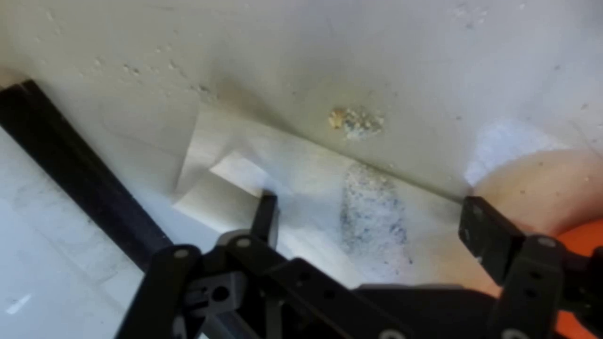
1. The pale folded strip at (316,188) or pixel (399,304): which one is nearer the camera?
Pixel (399,304) is the nearer one.
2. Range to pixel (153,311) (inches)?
3.3 in, roughly.
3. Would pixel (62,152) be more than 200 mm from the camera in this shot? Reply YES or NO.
NO
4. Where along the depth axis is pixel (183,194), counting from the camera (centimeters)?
I'd say 15.5 cm.
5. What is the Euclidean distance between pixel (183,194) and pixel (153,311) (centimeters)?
They're about 7.6 cm apart.
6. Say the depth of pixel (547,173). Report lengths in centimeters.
15.7 cm.
